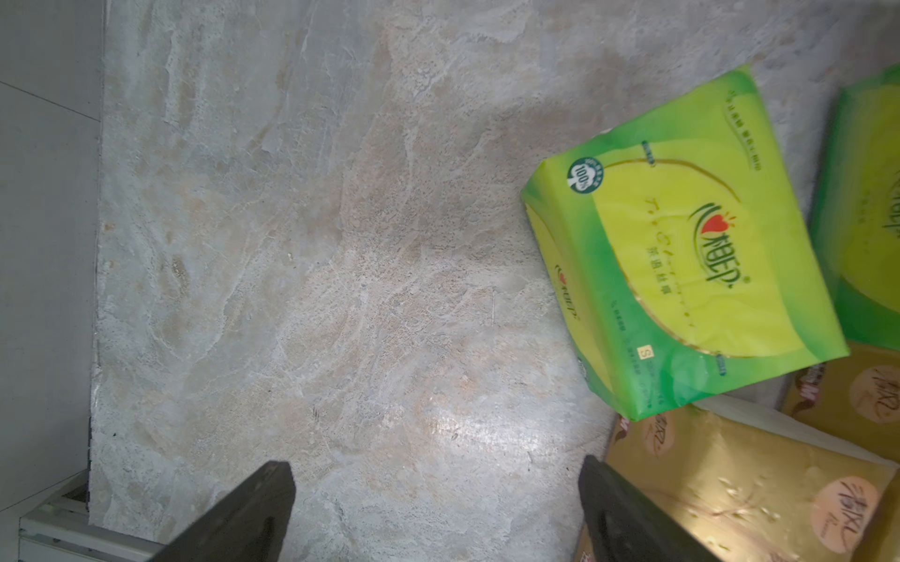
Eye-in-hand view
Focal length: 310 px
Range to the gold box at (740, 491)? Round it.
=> Roughly 14 centimetres.
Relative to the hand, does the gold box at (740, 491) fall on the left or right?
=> Right.
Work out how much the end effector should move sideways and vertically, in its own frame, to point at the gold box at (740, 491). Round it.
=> Right by 13 centimetres, then down by 5 centimetres.
